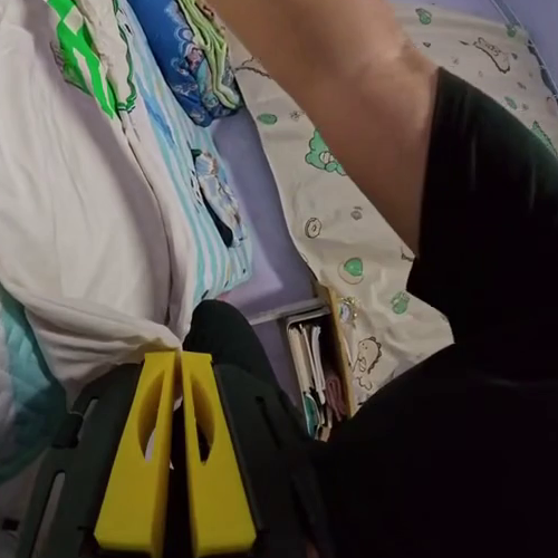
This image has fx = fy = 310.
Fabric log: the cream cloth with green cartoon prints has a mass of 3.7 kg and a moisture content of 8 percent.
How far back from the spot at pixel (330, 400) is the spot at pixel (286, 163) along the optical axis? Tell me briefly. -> Approximately 18.5 centimeters.
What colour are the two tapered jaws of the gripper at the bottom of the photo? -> The two tapered jaws are yellow.
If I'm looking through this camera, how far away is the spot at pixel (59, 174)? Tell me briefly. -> Roughly 16.1 centimeters.
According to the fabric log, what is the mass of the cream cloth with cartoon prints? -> 3.7 kg
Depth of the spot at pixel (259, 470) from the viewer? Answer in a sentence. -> The depth is 6.9 centimeters.
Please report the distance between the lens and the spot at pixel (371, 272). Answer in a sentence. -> It's roughly 133.8 centimeters from the lens.
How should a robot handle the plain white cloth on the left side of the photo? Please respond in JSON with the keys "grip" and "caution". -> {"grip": "Pinch a fold or an edge of the fabric gently between the jaws.", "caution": "Lift slowly so that the neighbouring fabrics are not dragged along."}
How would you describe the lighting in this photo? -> Dim indoor lighting, with dark shadows.
